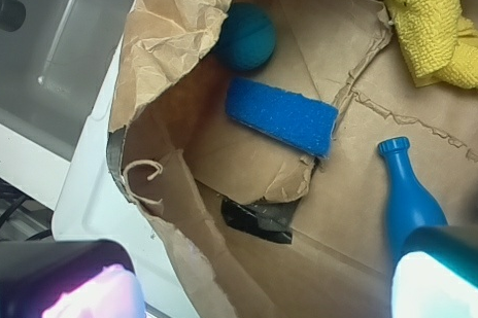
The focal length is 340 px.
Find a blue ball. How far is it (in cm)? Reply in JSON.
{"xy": [244, 47], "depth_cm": 19.5}
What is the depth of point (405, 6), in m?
0.17
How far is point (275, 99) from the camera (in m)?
0.19
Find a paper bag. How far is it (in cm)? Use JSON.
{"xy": [334, 22], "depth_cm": 20.8}
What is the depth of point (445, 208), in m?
0.19
